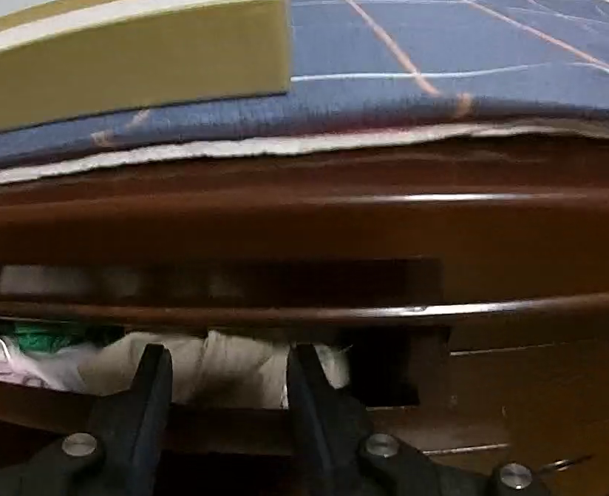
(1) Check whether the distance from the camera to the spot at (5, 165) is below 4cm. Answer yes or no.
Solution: No.
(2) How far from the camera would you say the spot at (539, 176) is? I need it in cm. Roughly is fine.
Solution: The spot at (539, 176) has a depth from the camera of 9cm.
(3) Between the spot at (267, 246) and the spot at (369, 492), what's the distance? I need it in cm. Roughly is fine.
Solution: The spot at (369, 492) lies at a distance from the spot at (267, 246) of about 5cm.
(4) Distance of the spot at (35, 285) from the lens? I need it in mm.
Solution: The spot at (35, 285) has a depth from the camera of 106mm.
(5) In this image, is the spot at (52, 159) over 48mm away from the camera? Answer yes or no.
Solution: Yes.
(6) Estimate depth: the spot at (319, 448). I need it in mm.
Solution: Seen from the camera, the spot at (319, 448) lies at a depth of 82mm.
